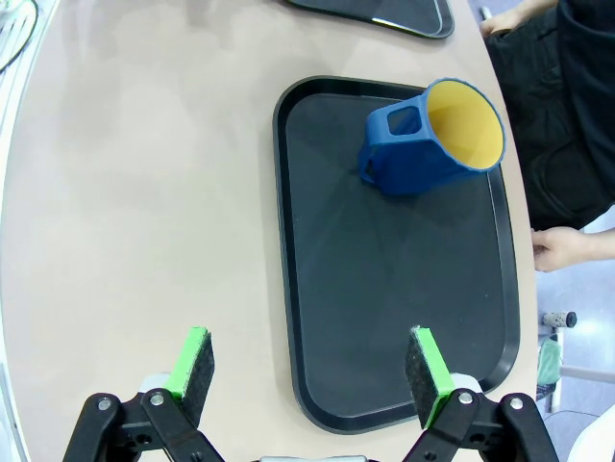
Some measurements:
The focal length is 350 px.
**So how far away from us is the mug at (x=432, y=140) in this picture?**
21.4 cm.

**How far away from the viewer does the point at (x=408, y=209) sit?**
33.9 cm.

**Depth reading at the point at (x=566, y=372)?**
134.3 cm.

**What depth would a depth sensor at the camera report for the point at (x=459, y=419)?**
7.8 cm.

**In this picture, how far from the camera is the point at (x=328, y=138)?**
32.8 cm.

**checking depth order, the point at (x=574, y=38) or the point at (x=74, y=133) nearer the camera?**
The point at (x=74, y=133).

**What's the distance from my viewpoint to the point at (x=83, y=285)?**
25.7 cm.

**Distance between the point at (x=83, y=285) and the point at (x=459, y=419) please**
29.9 cm.

